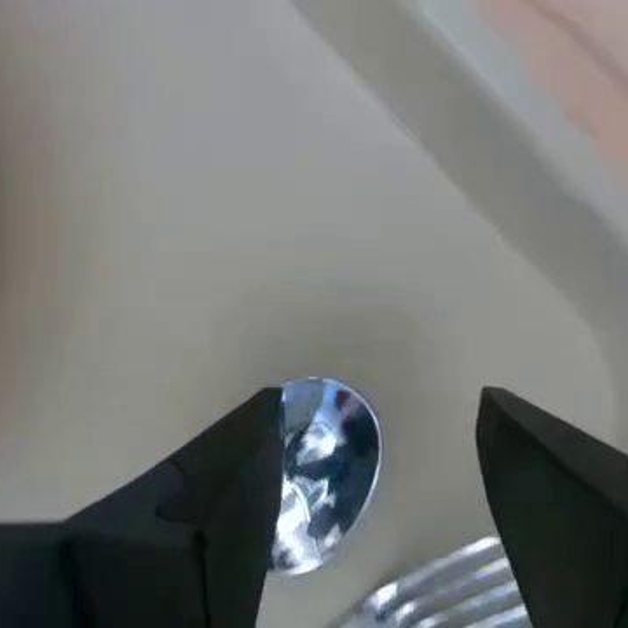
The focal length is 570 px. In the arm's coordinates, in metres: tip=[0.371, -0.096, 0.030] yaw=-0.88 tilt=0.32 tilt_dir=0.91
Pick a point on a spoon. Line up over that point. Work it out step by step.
Spoon: at (320, 470)
Where the gripper would land: (377, 389)
Offset right in the picture ≈ -0.014 m
Offset up in the picture ≈ -0.020 m
Picture right, in the arm's axes = (cos(yaw), sin(yaw)) = (cos(-0.88), sin(-0.88)) = (0.637, -0.771)
Picture up, in the arm's axes = (-sin(yaw), cos(yaw)) = (0.771, 0.637)
Move = offset right × picture right + offset up × picture up = -0.014 × (0.637, -0.771) + (-0.020) × (0.771, 0.637) = (-0.024, -0.002) m
Target = tip + move = (0.371, -0.096) + (-0.024, -0.002) = (0.347, -0.098) m
Distance to move = √((-0.024)² + (-0.002)²) = 0.024 m
Lined up before the move (within 0.02 m)? 0.024 ≥ 0.02, so no
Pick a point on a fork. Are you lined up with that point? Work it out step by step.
Fork: at (449, 585)
Where the gripper would land: (377, 389)
Offset right in the picture ≈ 0.018 m
Offset up in the picture ≈ -0.050 m
Picture right, in the arm's axes = (cos(yaw), sin(yaw)) = (cos(-0.88), sin(-0.88)) = (0.637, -0.771)
Picture up, in the arm's axes = (-sin(yaw), cos(yaw)) = (0.771, 0.637)
Move = offset right × picture right + offset up × picture up = 0.018 × (0.637, -0.771) + (-0.050) × (0.771, 0.637) = (-0.027, -0.046) m
Target = tip + move = (0.371, -0.096) + (-0.027, -0.046) = (0.344, -0.142) m
Distance to move = √((-0.027)² + (-0.046)²) = 0.053 m
Lined up (within 0.02 m)? 0.053 ≥ 0.02, so no
